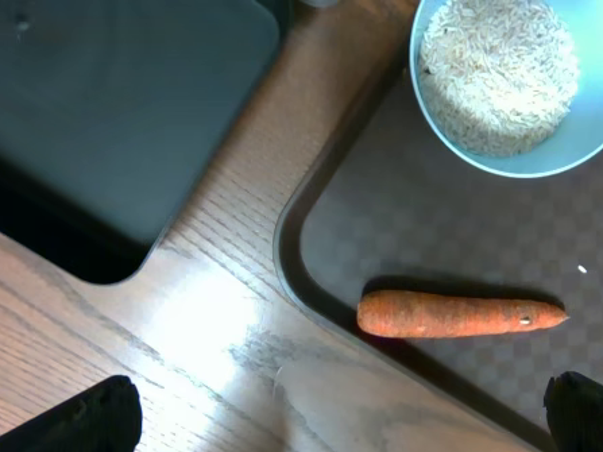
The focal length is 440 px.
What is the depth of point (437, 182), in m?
0.267
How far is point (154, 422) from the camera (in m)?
0.289
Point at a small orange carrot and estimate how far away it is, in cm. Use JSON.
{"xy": [398, 315], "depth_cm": 25.1}
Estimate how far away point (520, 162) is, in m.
0.246
